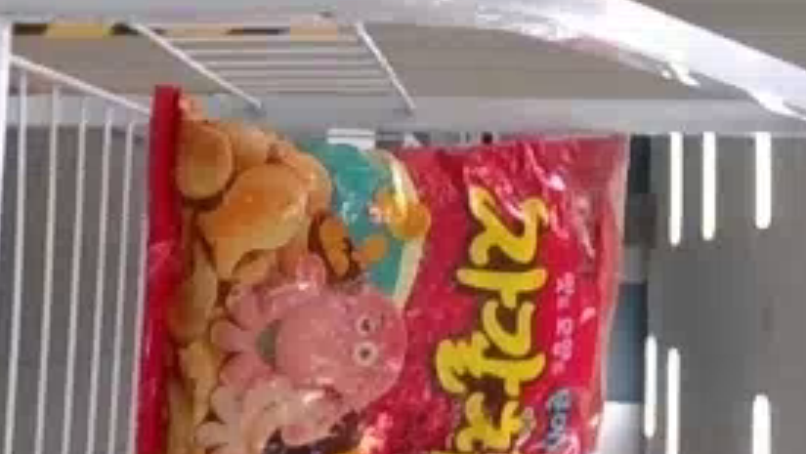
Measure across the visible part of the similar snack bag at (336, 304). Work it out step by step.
Physical span ~ 20.4 cm
Edge pixels: (147, 297), (606, 316)
Apparent span = sqrt((606 - 147)**2 + (316 - 297)**2) = 459 px
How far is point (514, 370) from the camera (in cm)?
48.8
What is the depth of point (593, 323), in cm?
51.3
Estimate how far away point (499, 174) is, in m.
0.498
